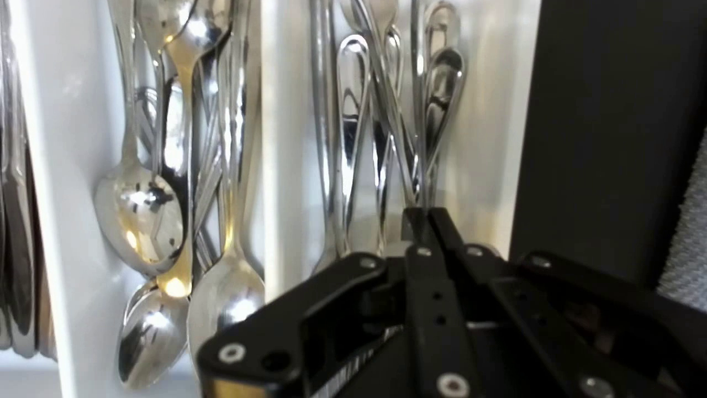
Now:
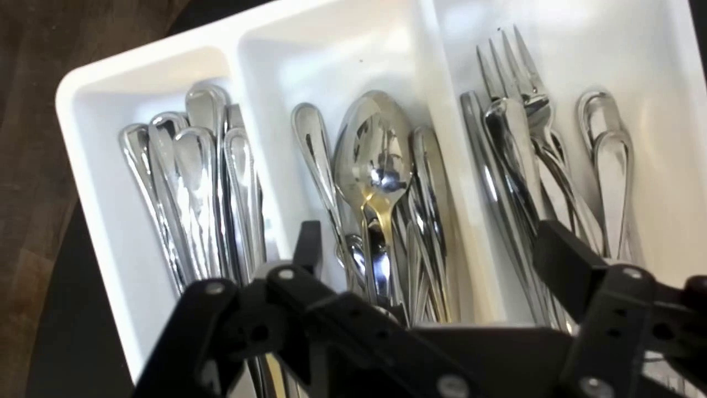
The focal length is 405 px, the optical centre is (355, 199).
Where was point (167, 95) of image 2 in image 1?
out of view
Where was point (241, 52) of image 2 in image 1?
out of view
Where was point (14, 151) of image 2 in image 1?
out of view
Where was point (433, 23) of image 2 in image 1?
out of view
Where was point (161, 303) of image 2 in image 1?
out of view
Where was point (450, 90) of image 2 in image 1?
out of view
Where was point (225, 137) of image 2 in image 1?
out of view
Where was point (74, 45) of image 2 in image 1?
out of view
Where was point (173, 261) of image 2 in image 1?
out of view
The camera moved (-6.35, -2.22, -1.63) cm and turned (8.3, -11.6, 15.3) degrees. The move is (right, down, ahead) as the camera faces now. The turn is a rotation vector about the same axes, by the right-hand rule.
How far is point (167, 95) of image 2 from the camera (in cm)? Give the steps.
In image 1: out of view, so can't triangulate
Depth by eye ≈ 23.5 cm
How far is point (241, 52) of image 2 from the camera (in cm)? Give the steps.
In image 1: out of view, so can't triangulate
Depth by eye ≈ 20.4 cm
